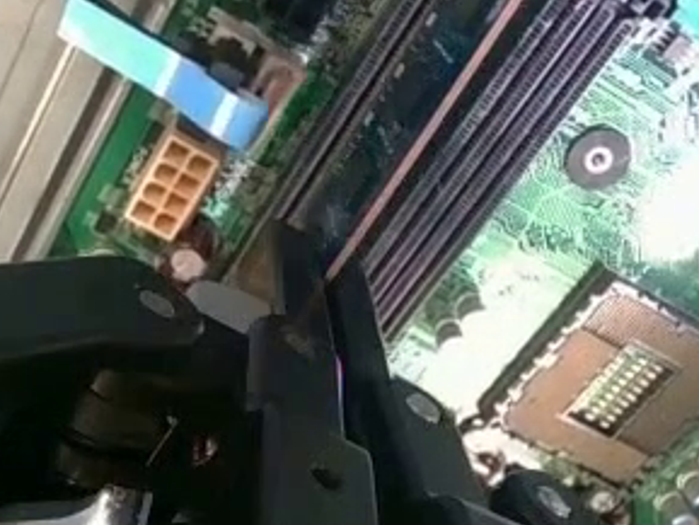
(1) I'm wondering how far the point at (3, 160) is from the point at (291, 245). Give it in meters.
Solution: 0.070
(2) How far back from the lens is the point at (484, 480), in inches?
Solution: 8.3
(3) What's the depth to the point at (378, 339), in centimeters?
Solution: 13.7
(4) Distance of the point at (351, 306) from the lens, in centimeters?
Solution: 14.4
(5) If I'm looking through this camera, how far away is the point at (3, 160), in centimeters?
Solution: 18.6
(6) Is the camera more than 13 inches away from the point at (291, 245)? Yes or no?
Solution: No.
